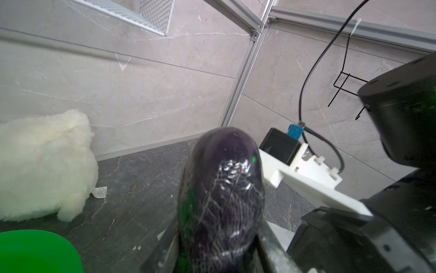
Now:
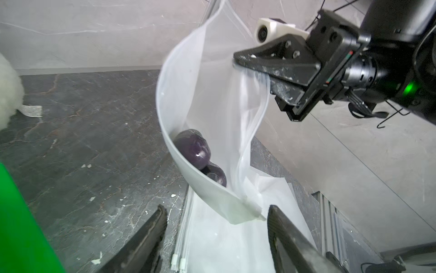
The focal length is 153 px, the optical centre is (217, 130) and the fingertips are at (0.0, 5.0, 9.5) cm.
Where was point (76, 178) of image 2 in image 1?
[127, 264]
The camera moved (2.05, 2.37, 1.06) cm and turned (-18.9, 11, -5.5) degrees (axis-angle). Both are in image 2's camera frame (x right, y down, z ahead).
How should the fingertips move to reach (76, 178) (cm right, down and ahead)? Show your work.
Same point in image 1: (127, 264)
Lens distortion: small
Corrected for the turn = (127, 264) rotated by (18.9, -11, 5.5) degrees = (96, 195)
Disparity in x = 96 − 76 = 20 px
Pixels from centre = 96 − 217 = -121 px
Depth = (focal length × move right − pixels from centre × move ahead) ÷ disparity = (153 × 2.05 − (-121) × 1.06) ÷ 20 = (313.65 − (-128.26)) ÷ 20 = 441.91 ÷ 20 = 22.1 cm
Right of the camera ≈ -20.4 cm
Down from the camera ≈ 6.6 cm
From the fingertips = (right, down, depth) − fingertips = (-20.4, 6.6, 22.1) − (0.0, 5.0, 9.5) = (-20.4, 1.6, 12.6) cm
Between the fingers? no
